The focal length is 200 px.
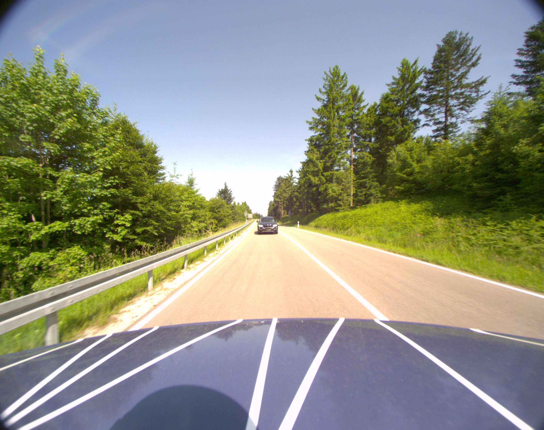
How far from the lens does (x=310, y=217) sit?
4048 cm

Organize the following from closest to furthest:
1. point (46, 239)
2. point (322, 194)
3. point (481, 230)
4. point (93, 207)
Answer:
point (481, 230)
point (46, 239)
point (93, 207)
point (322, 194)

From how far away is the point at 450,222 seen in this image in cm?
1051

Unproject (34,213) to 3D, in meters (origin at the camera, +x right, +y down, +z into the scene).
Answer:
(-9.36, -0.04, 7.99)

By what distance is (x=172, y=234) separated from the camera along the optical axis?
48.5ft

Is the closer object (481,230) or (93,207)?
(481,230)

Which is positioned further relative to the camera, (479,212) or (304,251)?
(479,212)

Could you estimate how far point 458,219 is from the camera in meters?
10.7

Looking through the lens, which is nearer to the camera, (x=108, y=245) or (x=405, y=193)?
(x=108, y=245)

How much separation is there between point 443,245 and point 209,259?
33.8ft

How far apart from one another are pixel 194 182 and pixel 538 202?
3384cm

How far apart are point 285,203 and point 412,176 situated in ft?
162

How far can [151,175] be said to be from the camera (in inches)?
522

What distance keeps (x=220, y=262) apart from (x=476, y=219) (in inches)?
476

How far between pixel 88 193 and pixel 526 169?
63.3ft

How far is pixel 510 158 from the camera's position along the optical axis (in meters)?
9.89

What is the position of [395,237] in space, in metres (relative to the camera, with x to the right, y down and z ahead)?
(7.64, 1.40, 12.03)

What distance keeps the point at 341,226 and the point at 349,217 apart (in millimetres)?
1708

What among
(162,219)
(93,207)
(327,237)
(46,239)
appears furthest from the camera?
(327,237)

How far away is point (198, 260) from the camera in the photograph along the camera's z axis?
7.79m

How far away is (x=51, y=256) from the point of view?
860 cm

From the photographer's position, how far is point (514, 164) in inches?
390

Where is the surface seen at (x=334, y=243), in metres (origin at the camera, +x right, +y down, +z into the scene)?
(4.02, 1.84, 12.58)
